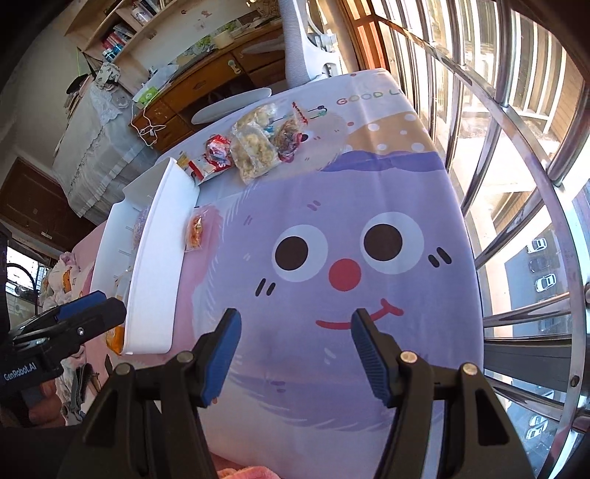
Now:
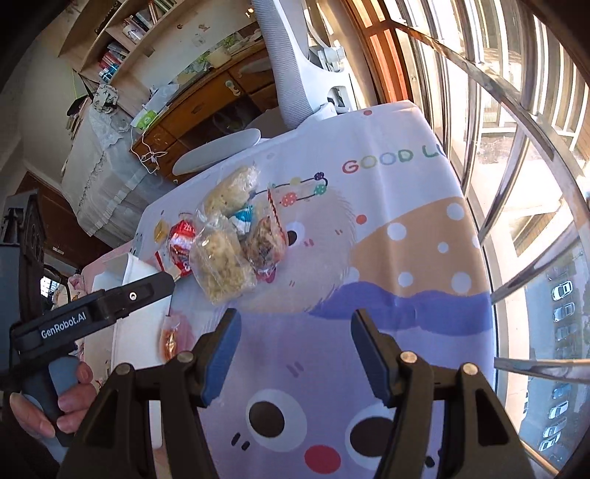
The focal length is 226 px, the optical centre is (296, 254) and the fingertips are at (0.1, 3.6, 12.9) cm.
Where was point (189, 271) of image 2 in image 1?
[222, 166]
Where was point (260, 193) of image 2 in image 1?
[277, 120]
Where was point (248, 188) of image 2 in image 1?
[270, 115]
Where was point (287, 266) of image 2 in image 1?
[302, 151]
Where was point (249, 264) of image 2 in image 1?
[276, 150]
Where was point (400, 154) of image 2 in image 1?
[374, 94]
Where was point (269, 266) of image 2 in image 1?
[290, 150]
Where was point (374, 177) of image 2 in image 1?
[357, 105]
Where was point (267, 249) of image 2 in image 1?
[291, 134]
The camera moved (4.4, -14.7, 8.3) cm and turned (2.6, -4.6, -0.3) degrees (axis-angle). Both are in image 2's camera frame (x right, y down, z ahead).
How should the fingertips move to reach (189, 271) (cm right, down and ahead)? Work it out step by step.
Match in image 1: (222, 166)
Lens distortion: too large to triangulate
Depth by eye ≈ 26.5 cm
Right of the camera ≈ -13.6 cm
Down from the camera ≈ 2.2 cm
Offset = (right, down, depth) − fingertips = (-13.6, 2.2, 26.5) − (0.1, 3.6, 12.9) = (-13.7, -1.4, 13.6) cm
Between the fingers? no
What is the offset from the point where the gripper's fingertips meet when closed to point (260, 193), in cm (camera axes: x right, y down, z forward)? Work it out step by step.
Match in image 1: (277, 120)
Lens distortion: too large to triangulate
Depth by eye ≈ 28.6 cm
Right of the camera ≈ -4.7 cm
Down from the camera ≈ -8.0 cm
Offset = (right, down, depth) − fingertips = (-4.7, -8.0, 28.6) − (0.1, 3.6, 12.9) = (-4.8, -11.6, 15.7) cm
Between the fingers? no
